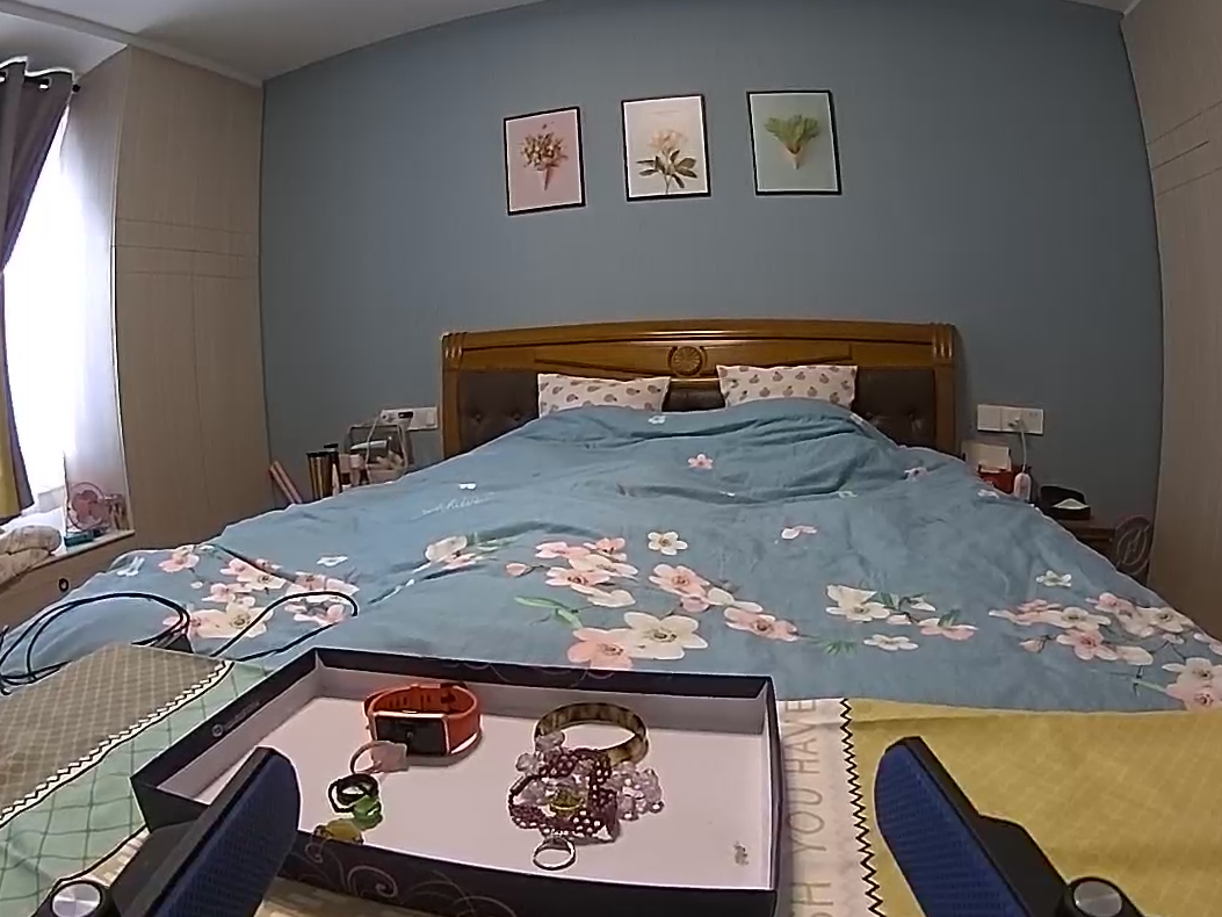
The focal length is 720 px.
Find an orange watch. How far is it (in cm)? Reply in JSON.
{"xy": [427, 717], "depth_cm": 37.4}
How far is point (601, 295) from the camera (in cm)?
240.9
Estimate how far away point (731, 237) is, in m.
2.231
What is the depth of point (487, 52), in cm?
226.8
